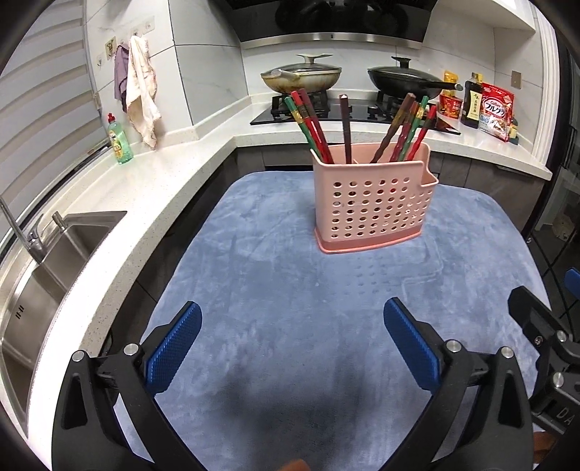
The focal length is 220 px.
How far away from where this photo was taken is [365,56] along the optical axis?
79.0cm

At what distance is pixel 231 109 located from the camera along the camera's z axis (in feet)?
2.770

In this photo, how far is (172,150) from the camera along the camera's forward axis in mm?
635

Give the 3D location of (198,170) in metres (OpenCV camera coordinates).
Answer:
(-0.214, -0.150, 0.471)

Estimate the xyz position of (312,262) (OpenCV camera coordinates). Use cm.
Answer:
(3.1, 3.9, 32.2)

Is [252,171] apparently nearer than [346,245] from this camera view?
No

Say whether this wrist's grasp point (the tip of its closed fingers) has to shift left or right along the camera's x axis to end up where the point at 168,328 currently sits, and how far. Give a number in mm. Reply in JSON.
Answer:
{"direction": "left", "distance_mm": 53}

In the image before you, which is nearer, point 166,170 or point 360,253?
point 360,253

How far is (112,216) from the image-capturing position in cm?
38.1

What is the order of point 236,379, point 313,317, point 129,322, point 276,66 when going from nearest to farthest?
point 236,379 → point 313,317 → point 129,322 → point 276,66

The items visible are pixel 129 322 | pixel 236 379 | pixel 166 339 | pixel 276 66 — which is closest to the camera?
pixel 166 339

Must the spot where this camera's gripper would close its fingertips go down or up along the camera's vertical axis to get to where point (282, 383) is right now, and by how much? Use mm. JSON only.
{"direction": "down", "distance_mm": 126}

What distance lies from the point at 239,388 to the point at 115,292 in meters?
0.231

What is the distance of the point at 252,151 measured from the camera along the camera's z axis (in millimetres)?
667

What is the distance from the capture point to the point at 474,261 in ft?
0.919

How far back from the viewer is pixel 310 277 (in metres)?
0.302

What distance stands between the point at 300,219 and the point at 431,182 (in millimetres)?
231

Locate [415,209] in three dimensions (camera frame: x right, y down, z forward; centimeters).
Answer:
(18.8, -3.8, 29.8)

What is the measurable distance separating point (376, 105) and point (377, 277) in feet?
2.785

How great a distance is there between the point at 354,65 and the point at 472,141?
0.682 metres

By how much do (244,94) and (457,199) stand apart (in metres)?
1.081

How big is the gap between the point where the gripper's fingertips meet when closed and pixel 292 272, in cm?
18.0

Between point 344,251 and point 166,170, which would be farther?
point 166,170

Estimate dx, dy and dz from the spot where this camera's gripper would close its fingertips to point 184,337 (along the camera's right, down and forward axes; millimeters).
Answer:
(-49, 13, -43)

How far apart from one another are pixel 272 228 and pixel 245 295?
0.133 m

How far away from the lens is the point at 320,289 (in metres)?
0.287

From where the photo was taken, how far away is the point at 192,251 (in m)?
0.359
